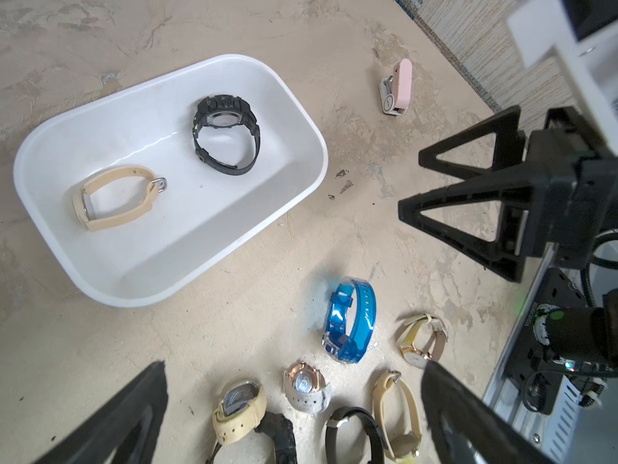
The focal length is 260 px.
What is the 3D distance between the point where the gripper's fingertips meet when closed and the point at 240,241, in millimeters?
132

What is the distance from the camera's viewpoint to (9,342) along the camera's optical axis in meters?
0.198

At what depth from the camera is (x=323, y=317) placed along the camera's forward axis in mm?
288

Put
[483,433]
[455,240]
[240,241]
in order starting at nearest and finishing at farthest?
[483,433] < [455,240] < [240,241]

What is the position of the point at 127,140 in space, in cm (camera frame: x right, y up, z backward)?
(-18.3, 8.6, -24.9)

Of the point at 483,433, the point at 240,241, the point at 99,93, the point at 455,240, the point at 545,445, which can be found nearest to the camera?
the point at 483,433

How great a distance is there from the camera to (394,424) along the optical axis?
282mm

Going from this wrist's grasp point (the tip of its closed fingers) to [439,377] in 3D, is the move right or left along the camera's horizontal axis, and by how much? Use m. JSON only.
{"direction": "right", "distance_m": 0.047}

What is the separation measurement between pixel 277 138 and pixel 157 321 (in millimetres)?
230

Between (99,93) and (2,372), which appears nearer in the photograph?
(2,372)

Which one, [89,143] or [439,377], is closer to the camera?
[439,377]

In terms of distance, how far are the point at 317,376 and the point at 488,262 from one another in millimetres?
181

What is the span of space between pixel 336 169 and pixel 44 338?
33.1cm

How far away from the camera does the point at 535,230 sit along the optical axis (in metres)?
0.145

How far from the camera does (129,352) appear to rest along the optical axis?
223 millimetres

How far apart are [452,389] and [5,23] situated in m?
0.484

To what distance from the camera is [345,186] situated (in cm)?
34.1

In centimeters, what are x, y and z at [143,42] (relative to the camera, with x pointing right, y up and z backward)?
(-20.4, 21.9, -30.2)

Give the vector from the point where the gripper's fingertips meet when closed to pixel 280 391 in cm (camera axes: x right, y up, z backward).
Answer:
(-2.4, -9.7, -15.8)

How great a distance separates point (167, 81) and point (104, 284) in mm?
175

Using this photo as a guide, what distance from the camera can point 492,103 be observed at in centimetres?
51.1

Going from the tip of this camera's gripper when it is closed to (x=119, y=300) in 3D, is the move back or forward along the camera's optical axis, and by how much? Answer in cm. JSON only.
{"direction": "forward", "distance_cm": 7.8}

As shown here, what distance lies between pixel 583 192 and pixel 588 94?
47mm

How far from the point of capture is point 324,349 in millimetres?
279

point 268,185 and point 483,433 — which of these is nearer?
point 483,433

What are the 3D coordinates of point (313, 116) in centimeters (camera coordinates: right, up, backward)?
(0.5, 14.9, -35.5)

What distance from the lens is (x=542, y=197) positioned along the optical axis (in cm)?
13.6
